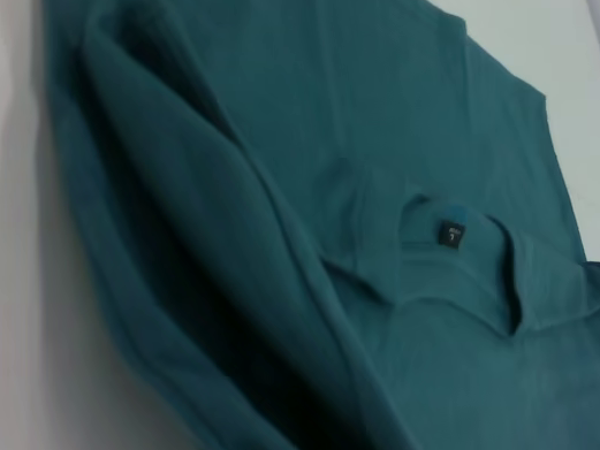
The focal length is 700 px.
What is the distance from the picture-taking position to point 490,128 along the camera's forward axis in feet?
1.851

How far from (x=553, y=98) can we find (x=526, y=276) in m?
0.325

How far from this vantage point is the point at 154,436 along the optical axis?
231 millimetres

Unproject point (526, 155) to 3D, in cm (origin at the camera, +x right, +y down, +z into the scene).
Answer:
(19.4, -5.9, 60.8)

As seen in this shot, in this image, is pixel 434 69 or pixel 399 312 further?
pixel 434 69

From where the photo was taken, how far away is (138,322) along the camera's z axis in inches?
9.14

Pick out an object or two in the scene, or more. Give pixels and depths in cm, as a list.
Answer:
- label (450, 236): 43.9 cm

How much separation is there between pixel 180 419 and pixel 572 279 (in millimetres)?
439

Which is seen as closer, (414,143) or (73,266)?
(73,266)

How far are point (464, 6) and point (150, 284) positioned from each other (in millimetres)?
478

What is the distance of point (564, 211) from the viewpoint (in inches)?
24.90

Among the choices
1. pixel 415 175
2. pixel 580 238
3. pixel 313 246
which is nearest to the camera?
pixel 313 246

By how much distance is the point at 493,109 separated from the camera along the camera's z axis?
0.585 m

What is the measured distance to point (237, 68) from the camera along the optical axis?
0.331 meters

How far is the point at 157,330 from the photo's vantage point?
23.3 cm

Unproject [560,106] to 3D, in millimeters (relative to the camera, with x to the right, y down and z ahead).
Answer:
(277, -127, 758)

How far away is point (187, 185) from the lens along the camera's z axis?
0.256m

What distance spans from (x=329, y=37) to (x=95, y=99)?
0.638 ft
